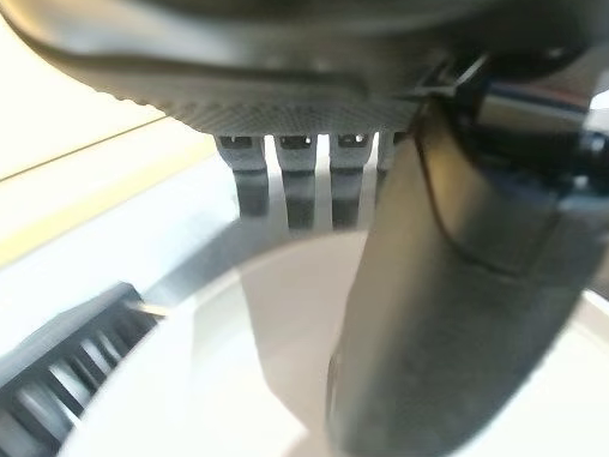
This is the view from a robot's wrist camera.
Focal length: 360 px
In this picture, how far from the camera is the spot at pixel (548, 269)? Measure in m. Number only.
0.048
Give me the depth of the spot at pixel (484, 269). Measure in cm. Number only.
5.0
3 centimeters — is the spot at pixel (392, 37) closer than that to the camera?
no
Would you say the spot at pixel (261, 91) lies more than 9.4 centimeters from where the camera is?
no
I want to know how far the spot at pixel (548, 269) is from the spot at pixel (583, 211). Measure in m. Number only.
0.009
